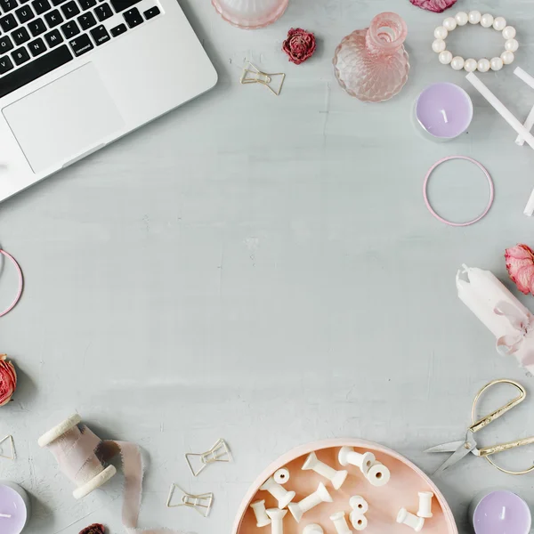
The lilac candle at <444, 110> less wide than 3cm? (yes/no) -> no
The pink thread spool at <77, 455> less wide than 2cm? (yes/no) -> no
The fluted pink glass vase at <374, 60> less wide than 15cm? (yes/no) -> yes
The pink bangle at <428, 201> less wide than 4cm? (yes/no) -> no
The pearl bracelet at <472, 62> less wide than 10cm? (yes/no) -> yes
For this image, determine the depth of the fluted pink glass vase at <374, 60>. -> 35.6in
